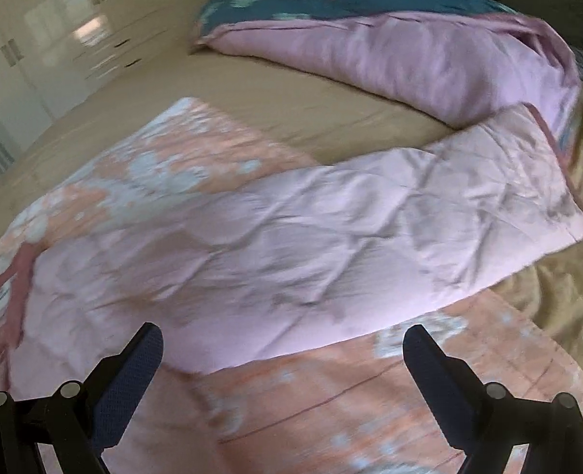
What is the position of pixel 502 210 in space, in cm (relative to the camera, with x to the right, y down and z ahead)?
(17.2, -2.3, 19.6)

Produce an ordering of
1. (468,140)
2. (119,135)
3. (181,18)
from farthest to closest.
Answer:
(181,18)
(119,135)
(468,140)

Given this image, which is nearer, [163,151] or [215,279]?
[215,279]

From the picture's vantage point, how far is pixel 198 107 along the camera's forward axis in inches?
20.25

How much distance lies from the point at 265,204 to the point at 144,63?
57.92 inches

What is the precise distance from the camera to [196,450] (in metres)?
0.146

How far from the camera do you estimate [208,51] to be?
0.914 m

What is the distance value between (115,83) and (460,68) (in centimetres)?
140.4

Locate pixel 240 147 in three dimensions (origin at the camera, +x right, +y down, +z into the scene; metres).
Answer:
(-0.067, -0.120, 0.379)

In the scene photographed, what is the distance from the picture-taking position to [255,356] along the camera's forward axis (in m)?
0.174

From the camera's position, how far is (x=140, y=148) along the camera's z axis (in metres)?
0.470

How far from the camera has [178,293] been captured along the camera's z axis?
0.654ft

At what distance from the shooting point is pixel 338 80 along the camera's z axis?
1.505 ft

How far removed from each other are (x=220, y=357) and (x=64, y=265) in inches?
10.16

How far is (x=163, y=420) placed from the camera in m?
0.160

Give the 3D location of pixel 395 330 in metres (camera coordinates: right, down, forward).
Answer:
(0.070, 0.062, 0.184)

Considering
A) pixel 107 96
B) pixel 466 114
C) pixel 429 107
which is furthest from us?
pixel 107 96

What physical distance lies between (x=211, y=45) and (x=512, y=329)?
38.57 inches

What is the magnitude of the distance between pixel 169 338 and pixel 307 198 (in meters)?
0.153

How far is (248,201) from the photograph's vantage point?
25.5 centimetres

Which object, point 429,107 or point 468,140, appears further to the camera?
point 429,107

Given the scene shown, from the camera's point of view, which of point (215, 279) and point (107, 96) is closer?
point (215, 279)

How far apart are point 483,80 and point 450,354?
11.51 inches
